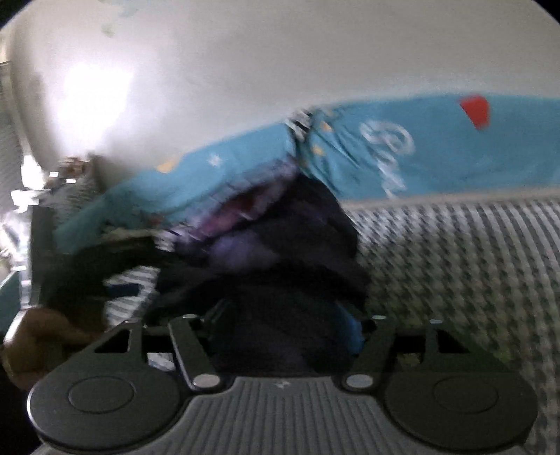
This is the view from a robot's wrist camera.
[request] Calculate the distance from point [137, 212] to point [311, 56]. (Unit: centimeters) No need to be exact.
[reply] 65 cm
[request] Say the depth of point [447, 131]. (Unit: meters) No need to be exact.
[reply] 0.34 m
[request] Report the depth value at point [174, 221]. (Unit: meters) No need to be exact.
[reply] 0.67 m
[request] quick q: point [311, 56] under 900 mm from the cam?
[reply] yes
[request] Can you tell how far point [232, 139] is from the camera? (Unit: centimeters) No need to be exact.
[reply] 53 cm
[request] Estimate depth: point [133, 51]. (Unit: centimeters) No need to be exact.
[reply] 50 cm
